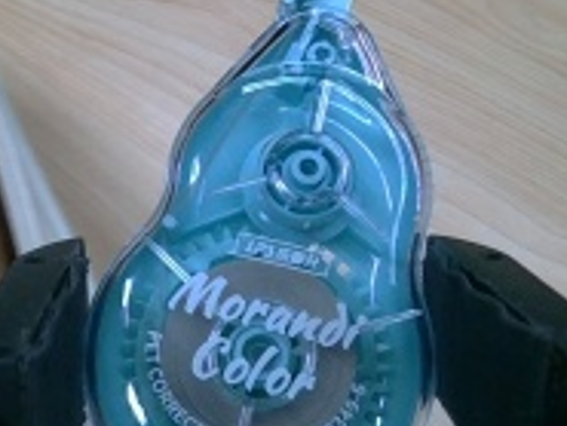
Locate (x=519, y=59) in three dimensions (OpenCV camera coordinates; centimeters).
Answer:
(10.8, -7.1, 32.9)

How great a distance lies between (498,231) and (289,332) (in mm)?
211

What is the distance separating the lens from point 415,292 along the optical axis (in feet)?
0.306

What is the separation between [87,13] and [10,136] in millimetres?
192

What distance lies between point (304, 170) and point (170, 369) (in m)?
0.033

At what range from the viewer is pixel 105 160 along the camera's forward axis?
288 millimetres

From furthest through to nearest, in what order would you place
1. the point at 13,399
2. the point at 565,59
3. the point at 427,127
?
the point at 565,59 > the point at 427,127 > the point at 13,399

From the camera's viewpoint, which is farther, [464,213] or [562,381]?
[464,213]

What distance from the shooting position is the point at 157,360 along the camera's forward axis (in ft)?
0.284

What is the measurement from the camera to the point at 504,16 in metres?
0.343

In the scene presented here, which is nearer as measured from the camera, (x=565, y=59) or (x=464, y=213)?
(x=464, y=213)

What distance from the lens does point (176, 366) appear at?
3.40 inches

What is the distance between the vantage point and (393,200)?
0.310ft

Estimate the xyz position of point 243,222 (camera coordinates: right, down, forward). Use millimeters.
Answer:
(-6, 1, 91)

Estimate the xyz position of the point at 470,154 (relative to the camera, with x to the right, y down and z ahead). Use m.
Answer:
(0.079, -0.025, 0.299)

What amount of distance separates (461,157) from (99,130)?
0.159m

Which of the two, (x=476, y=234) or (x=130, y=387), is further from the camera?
(x=476, y=234)

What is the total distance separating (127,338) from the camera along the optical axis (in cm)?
8.8

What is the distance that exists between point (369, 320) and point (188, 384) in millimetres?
25

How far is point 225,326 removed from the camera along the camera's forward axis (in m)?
0.087

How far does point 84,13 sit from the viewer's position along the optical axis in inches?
13.09

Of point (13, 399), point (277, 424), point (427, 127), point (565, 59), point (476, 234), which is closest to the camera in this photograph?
point (13, 399)

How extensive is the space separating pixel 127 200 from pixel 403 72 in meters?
0.142
